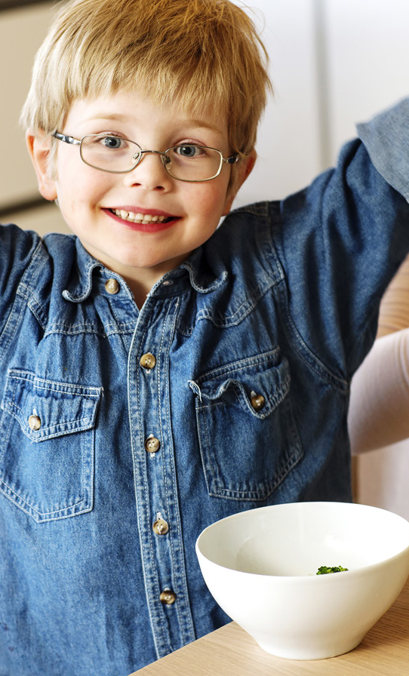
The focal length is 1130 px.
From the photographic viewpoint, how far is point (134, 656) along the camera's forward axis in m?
1.03

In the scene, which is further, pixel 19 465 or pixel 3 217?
pixel 3 217

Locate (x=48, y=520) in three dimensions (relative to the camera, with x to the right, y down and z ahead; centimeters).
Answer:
(-14, 16, 102)

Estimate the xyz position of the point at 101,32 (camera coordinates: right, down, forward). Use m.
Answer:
(-0.10, -0.28, 1.03)

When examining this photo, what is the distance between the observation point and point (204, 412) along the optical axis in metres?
1.03

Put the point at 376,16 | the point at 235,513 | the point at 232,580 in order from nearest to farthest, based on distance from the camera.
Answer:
1. the point at 232,580
2. the point at 235,513
3. the point at 376,16

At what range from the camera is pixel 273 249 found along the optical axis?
110 centimetres

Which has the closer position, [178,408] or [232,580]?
[232,580]

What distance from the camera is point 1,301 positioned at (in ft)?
3.47

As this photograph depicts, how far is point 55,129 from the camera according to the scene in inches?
42.2

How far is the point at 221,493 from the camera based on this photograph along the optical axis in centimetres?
103

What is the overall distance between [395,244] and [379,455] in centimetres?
47

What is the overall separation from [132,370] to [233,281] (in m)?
0.13

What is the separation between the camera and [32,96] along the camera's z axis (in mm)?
1105

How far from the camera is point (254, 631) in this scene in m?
0.79

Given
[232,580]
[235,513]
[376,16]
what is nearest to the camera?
[232,580]

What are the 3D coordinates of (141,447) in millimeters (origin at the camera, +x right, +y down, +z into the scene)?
(-57, 99, 1021)

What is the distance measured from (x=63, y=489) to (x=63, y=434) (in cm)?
5

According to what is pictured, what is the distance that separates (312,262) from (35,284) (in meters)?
0.27

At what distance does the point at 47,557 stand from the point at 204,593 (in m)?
0.14

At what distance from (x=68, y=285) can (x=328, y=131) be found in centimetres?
236

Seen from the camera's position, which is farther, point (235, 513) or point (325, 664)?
point (235, 513)

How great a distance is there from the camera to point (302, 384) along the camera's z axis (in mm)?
1083
